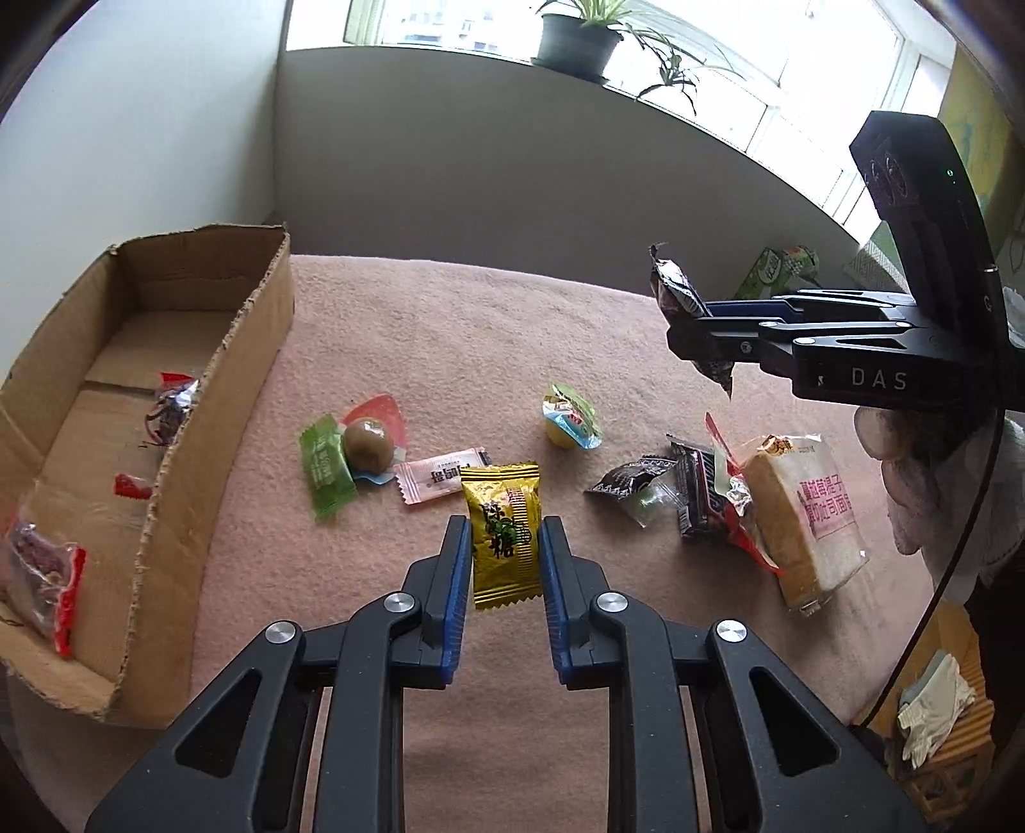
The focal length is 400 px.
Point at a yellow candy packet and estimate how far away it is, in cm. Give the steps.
Pixel: (503, 496)
Edge pixels: (499, 466), (510, 603)
Apparent span = sqrt((510 - 499)^2 + (603 - 466)^2) = 137 px
Actual span: about 4.4 cm
Depth = focal length * actual span / apparent span = 400 * 4.4 / 137 = 12.8 cm
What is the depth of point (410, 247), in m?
0.69
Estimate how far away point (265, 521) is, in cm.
14.9
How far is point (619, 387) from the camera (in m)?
0.26
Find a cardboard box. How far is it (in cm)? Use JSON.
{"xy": [200, 302], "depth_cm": 20.4}
